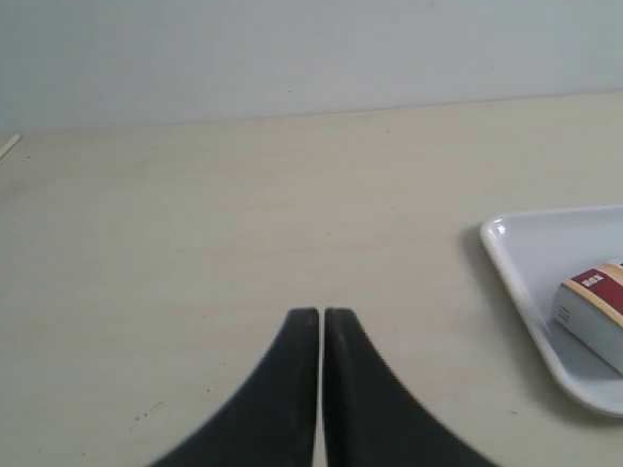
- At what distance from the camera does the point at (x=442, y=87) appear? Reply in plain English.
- 64.5cm or so.
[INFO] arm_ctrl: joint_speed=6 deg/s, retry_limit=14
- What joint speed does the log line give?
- 6 deg/s
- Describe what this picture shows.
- A light wooden table against a pale background, with a pale tray at the right holding a white and dark red item, and a dark gripper at the bottom.
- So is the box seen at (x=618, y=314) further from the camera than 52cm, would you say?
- No
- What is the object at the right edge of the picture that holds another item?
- A pale grey tray
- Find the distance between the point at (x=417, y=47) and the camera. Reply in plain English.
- Roughly 61.3cm from the viewpoint.
